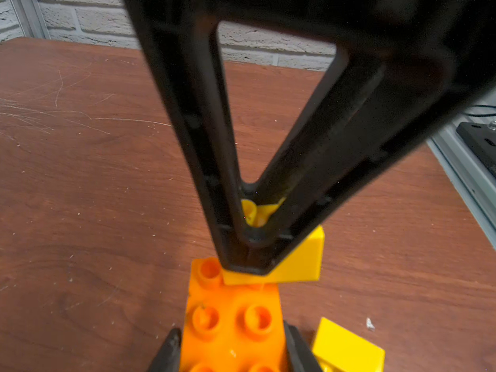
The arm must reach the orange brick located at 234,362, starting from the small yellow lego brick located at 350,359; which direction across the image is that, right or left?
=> Left.
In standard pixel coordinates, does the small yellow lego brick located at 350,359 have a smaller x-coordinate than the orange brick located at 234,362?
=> No.
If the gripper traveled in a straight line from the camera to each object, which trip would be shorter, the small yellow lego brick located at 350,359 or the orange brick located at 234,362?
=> The orange brick.
